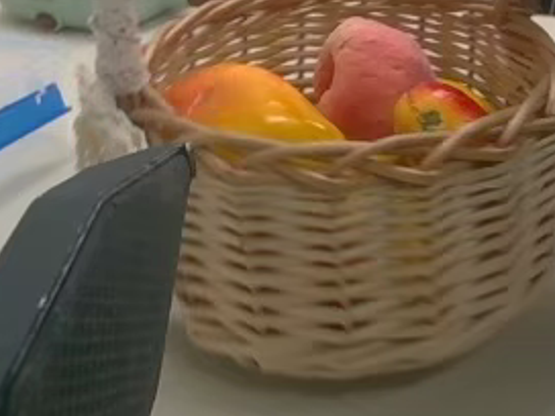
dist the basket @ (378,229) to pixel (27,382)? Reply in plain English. Roughly 21.2 cm.
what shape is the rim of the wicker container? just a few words rounded, like a circle
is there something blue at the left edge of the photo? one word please yes
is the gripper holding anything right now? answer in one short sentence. it doesn't look like the gripper is holding anything.
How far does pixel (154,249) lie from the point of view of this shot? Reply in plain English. About 8.9 cm from the camera.
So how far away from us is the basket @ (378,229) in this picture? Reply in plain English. The basket @ (378,229) sits about 26.7 cm away.
